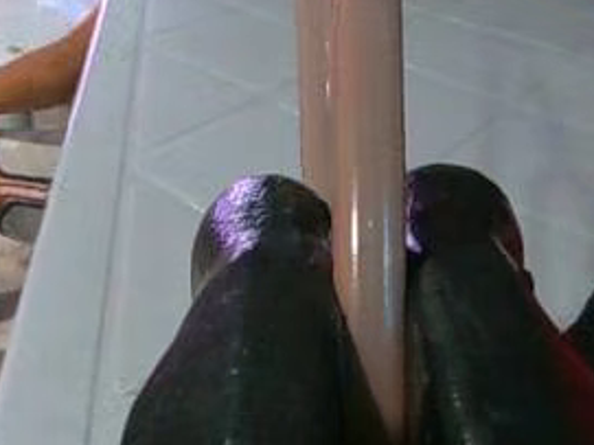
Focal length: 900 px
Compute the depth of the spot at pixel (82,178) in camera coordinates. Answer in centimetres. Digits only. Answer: 36.6
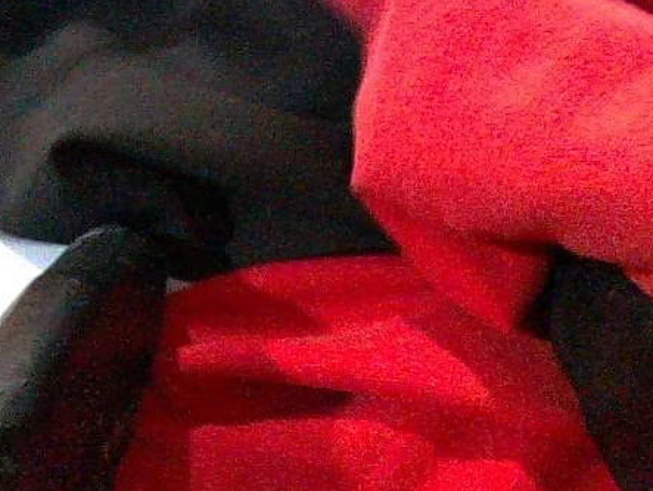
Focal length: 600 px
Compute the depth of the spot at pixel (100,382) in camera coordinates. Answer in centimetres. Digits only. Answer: 7.2
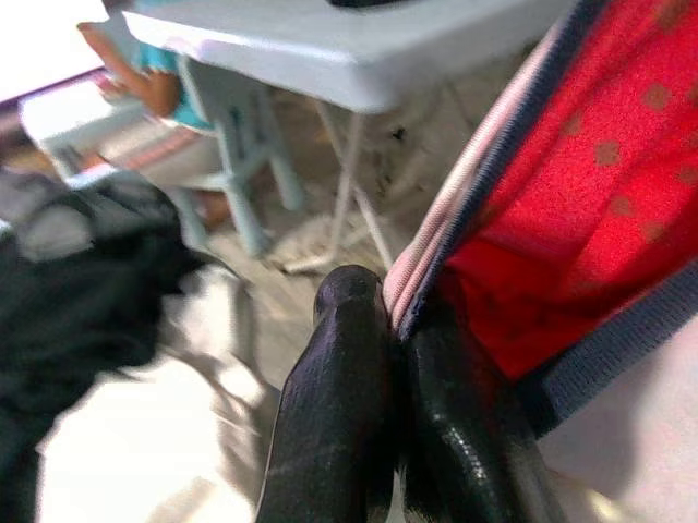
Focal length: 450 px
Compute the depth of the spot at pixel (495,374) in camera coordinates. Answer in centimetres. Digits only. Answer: 6.3
